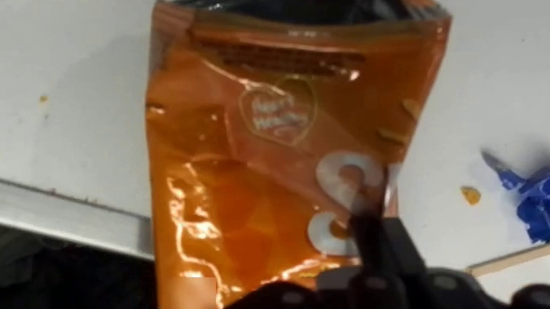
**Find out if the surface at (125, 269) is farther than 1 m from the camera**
no

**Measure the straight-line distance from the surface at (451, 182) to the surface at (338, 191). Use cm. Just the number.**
16.1

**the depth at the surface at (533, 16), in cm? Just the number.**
29.4

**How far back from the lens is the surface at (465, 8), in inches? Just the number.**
11.1

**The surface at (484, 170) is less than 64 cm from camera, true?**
yes

